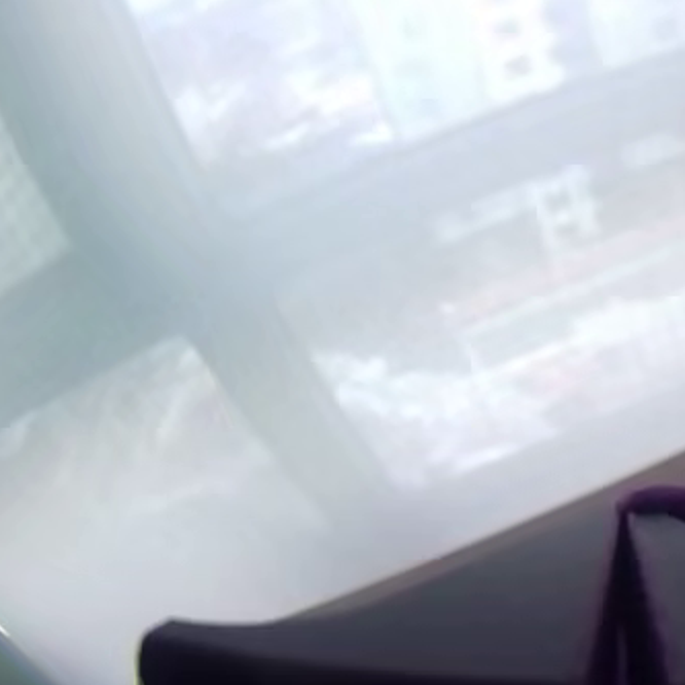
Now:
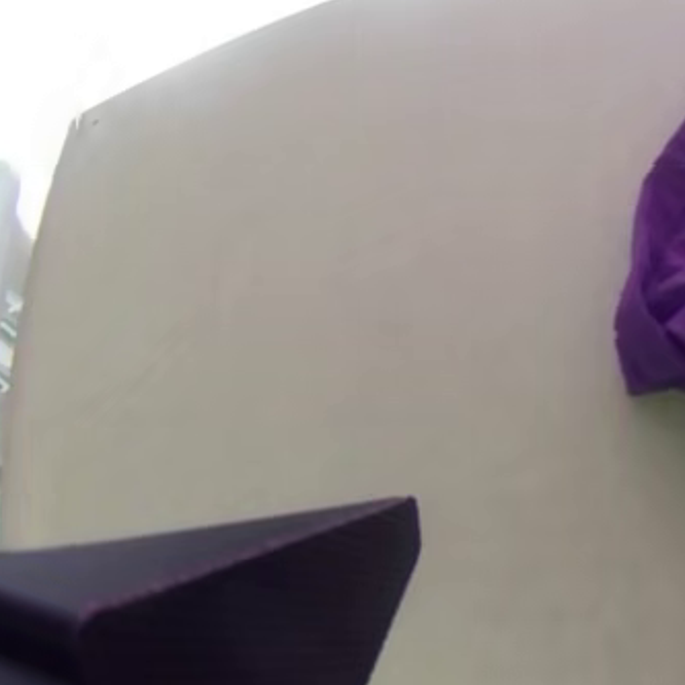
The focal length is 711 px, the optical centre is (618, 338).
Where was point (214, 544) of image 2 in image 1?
on the gripper
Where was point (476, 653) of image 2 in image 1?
out of view
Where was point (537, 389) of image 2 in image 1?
out of view
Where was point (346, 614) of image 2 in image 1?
on the gripper
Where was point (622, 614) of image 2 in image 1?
out of view
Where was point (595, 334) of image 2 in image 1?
out of view
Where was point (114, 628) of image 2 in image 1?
on the gripper
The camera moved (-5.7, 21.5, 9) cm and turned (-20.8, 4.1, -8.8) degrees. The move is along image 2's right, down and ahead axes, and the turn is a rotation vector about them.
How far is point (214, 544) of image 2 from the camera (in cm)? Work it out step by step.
Match in image 1: it moves with the camera, so can't triangulate
Depth: about 6.6 cm
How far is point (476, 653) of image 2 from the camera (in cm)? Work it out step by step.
Match in image 1: out of view, so can't triangulate
Depth: about 23.2 cm
